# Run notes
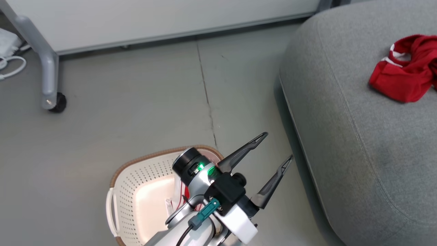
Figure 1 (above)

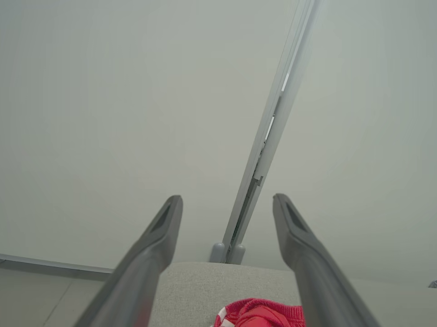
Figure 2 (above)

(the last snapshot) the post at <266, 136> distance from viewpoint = 66.8cm.
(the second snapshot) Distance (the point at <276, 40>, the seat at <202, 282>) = 59.0cm.
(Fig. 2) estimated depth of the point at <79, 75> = 55.6cm.
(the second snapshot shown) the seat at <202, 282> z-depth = 40.5cm.
